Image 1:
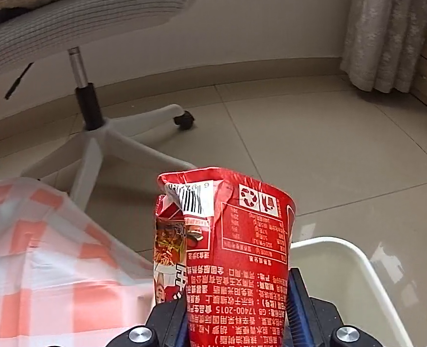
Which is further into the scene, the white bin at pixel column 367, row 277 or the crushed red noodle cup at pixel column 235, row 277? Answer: The white bin
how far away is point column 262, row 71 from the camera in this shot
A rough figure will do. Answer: 1232 mm
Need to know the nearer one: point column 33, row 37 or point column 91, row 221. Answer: Point column 33, row 37
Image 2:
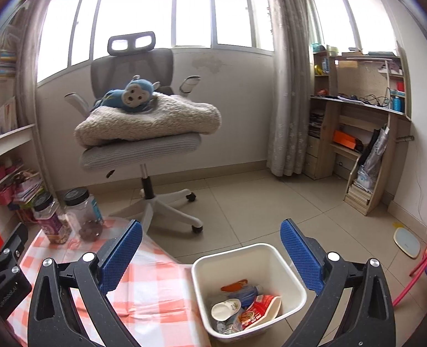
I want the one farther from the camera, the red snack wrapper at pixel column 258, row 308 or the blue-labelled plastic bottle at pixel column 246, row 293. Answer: The blue-labelled plastic bottle
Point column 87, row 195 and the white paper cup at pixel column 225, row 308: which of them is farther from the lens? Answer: Point column 87, row 195
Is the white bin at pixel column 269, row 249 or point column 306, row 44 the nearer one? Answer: The white bin at pixel column 269, row 249
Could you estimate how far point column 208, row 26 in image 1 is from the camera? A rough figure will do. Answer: 1085 mm
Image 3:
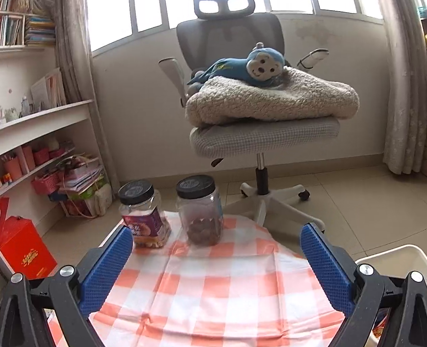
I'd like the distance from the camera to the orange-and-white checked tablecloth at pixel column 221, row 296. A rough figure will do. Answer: 363 mm
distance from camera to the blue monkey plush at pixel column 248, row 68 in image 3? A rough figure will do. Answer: 554 mm
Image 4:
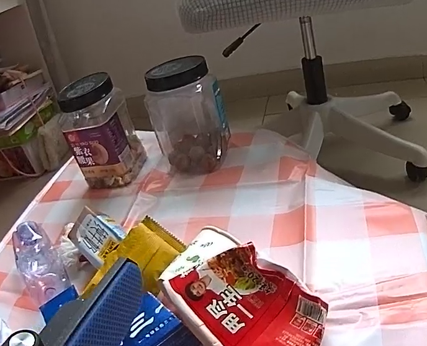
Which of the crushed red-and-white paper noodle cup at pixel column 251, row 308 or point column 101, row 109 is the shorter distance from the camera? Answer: The crushed red-and-white paper noodle cup at pixel column 251, row 308
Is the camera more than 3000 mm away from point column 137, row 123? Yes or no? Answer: No
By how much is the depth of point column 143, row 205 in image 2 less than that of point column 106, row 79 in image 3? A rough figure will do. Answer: 381 mm
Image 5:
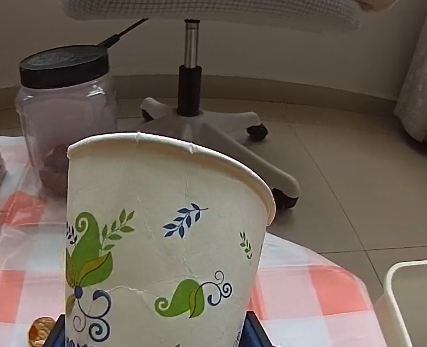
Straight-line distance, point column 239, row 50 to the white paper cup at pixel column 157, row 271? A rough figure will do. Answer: 1219 mm
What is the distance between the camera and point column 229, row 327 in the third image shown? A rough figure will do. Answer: 293 mm
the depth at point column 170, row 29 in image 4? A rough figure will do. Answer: 1363 mm
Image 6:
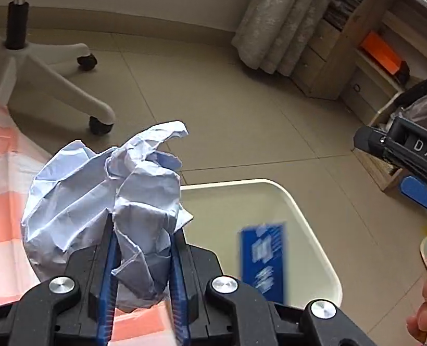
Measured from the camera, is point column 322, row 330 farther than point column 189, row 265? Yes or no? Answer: No
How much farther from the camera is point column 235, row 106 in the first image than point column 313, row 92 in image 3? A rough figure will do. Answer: 573 mm
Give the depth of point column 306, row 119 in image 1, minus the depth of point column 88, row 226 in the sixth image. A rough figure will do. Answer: 884 mm
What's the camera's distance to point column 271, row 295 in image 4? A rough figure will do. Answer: 304 mm
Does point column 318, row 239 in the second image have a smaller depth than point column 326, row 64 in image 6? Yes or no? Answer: Yes
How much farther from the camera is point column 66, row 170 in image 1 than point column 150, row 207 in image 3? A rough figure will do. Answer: 396 mm
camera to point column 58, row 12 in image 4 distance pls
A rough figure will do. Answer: 1394 mm
